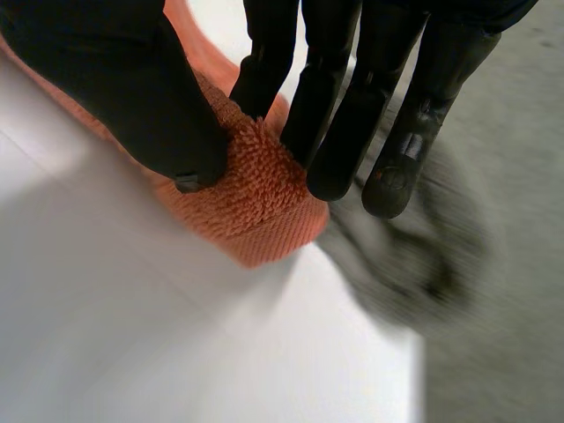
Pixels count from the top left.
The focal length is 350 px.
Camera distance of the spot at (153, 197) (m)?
0.163 m
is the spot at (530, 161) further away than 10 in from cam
yes
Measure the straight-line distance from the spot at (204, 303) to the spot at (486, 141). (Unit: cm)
58.7 cm
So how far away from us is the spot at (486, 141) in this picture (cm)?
57.7 cm
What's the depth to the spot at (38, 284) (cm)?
12.0 cm
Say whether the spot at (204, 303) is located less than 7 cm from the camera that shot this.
no
